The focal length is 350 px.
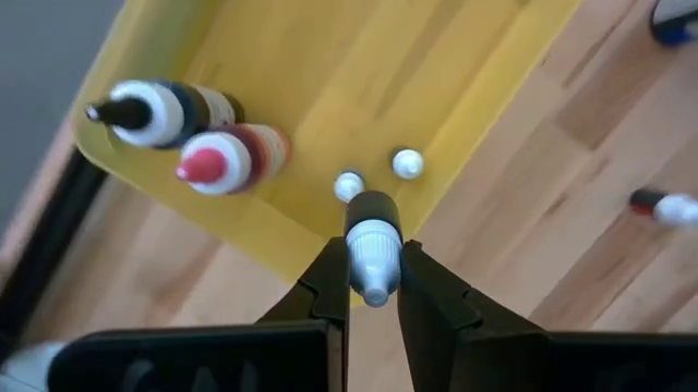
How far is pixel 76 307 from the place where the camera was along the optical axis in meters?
0.28

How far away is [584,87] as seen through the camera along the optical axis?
23.5 centimetres

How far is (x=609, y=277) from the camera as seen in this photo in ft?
0.85

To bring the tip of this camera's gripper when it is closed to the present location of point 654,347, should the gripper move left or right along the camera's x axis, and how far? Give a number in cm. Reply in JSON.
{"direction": "right", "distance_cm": 2.1}

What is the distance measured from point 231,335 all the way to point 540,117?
10.18 inches

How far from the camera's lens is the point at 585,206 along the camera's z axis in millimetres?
251

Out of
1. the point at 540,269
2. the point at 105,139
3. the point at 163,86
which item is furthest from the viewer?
the point at 540,269

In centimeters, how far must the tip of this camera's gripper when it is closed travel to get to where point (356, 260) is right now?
1.9

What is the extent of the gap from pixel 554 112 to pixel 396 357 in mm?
215

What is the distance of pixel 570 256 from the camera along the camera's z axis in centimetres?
25.8

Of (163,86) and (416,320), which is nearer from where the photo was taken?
(416,320)

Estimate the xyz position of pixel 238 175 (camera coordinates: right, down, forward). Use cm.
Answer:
(-5.1, -1.1, 15.8)

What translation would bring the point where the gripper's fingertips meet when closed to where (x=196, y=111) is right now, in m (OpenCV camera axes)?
(-0.087, -0.063, 0.065)

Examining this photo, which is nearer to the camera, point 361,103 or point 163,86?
point 163,86

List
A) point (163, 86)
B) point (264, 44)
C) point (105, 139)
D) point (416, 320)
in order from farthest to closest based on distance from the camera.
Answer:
point (264, 44) > point (105, 139) > point (163, 86) > point (416, 320)

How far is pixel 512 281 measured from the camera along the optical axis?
0.26 meters

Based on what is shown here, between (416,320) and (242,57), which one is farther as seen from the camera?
(242,57)

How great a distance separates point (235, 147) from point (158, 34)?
11.2cm

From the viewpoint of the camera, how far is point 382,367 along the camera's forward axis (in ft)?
0.92

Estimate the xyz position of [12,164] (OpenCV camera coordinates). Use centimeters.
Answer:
(-24.7, -2.5, 25.5)

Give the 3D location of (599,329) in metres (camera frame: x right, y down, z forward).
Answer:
(0.190, 0.100, 0.268)

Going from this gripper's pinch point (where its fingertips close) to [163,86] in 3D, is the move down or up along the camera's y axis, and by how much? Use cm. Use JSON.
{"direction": "up", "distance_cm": 7.2}

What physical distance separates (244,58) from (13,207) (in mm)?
210

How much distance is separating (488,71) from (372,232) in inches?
7.31

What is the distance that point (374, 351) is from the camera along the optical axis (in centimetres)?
27.7

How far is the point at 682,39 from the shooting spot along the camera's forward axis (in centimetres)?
21.4

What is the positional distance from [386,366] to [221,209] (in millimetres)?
178
